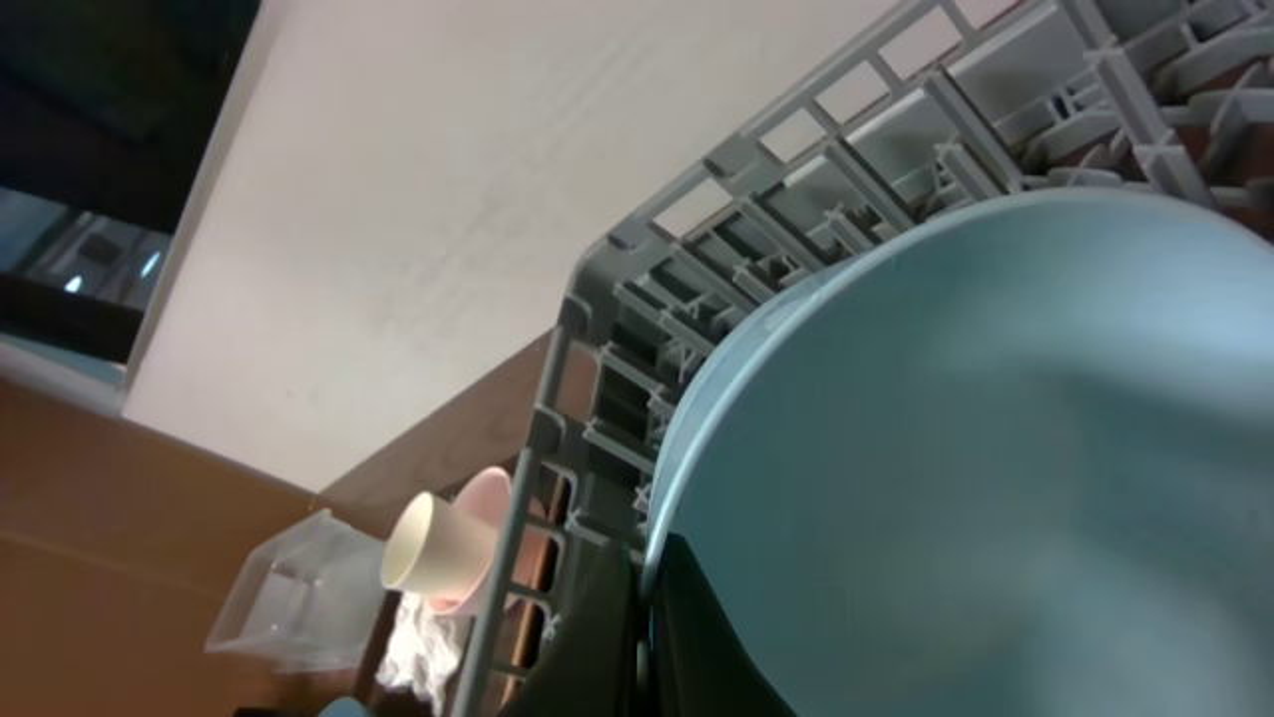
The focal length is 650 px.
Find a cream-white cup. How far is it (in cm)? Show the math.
Pixel: (440, 546)
Edges: (419, 592), (460, 510)
Size in the image = sqrt((460 - 419)^2 + (592 - 510)^2) = 92 px
Actual size ≈ 6.4 cm
Depth = focal length * actual size / size in the image = 650 * 6.4 / 92 = 45.2 cm
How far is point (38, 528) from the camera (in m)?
0.986
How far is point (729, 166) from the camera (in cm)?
39.5
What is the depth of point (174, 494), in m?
1.119
